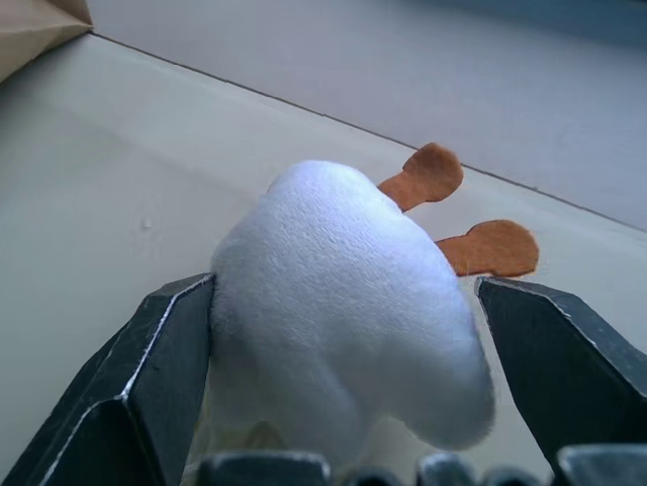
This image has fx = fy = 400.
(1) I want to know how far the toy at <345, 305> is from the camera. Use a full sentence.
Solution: The toy at <345, 305> sits 0.081 m from the camera.
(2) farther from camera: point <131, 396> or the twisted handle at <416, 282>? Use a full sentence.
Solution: There isn't a twisted handle in this view.
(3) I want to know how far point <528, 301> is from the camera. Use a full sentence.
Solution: Point <528, 301> has a depth from the camera of 0.082 m.
